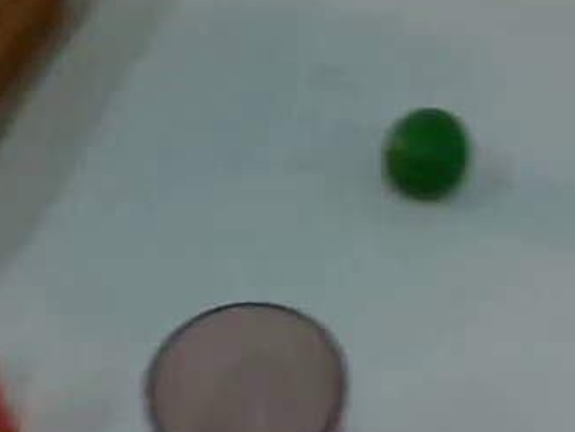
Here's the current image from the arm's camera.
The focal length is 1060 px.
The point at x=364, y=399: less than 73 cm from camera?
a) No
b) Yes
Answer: b)
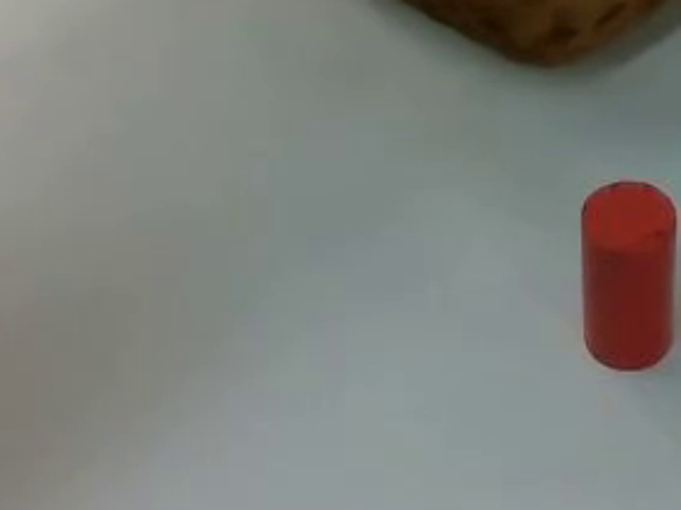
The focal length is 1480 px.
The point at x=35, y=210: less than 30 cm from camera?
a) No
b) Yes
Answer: a)
